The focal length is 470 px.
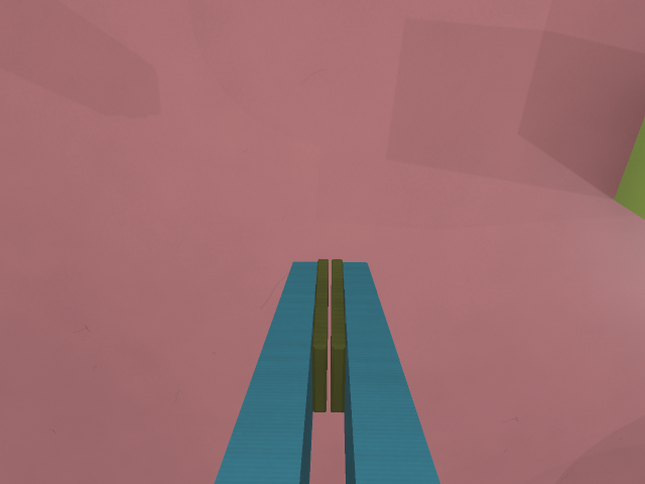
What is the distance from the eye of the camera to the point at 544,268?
0.548ft

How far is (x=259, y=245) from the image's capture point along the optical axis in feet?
0.536

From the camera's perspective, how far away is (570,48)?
0.136 meters

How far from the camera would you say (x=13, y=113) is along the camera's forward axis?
14.4 cm

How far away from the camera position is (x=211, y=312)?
0.576 feet

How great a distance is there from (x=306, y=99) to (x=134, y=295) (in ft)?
0.312

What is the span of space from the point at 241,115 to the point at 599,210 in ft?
0.400

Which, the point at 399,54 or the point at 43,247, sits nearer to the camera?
the point at 399,54

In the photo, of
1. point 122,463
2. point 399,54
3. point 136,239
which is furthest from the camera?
point 122,463

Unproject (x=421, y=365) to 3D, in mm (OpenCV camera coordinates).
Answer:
(39, 49, 186)

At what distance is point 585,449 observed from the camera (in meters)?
0.207

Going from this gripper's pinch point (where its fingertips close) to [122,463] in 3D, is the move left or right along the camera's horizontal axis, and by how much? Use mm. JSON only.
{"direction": "left", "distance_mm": 92}

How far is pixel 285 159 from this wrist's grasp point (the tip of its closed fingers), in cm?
6.0

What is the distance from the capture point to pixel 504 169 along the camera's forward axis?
0.151 meters

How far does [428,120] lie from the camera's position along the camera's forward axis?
145 mm

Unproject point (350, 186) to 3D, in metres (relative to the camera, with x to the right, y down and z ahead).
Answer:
(0.009, -0.018, 0.154)

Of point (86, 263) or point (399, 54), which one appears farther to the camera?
point (86, 263)

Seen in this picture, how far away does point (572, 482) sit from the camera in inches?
8.50

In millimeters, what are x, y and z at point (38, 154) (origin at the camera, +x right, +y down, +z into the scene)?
(-90, -28, 149)

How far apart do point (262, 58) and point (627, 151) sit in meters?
0.117

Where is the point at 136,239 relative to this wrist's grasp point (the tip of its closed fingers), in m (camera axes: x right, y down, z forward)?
(-0.066, -0.011, 0.058)

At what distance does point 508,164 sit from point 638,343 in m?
0.095

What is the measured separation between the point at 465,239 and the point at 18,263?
158 millimetres

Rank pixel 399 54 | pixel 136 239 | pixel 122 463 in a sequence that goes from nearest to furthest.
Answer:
pixel 399 54, pixel 136 239, pixel 122 463

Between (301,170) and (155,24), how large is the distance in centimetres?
5.9
